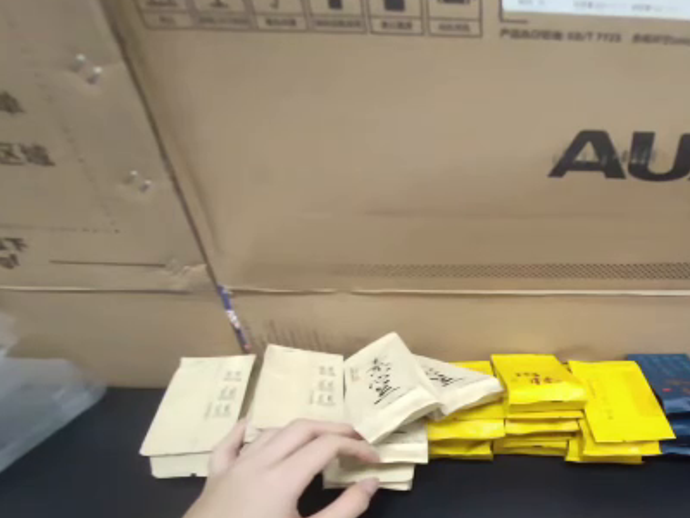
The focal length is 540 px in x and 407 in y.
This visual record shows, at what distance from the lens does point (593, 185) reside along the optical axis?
360 mm

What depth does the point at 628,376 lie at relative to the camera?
35.7 cm

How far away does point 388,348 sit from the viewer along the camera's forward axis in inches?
16.29

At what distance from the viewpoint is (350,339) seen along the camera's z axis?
0.471 metres

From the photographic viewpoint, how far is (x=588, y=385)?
1.151 ft

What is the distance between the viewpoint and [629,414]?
12.52 inches

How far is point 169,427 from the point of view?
40.9 cm

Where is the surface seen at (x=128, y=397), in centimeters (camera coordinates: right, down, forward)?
(-17.1, 14.9, 49.6)

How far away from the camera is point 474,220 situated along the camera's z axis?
1.286ft

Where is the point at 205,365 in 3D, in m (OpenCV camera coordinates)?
(-0.107, 0.110, 0.470)

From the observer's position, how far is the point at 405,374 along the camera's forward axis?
1.169 feet
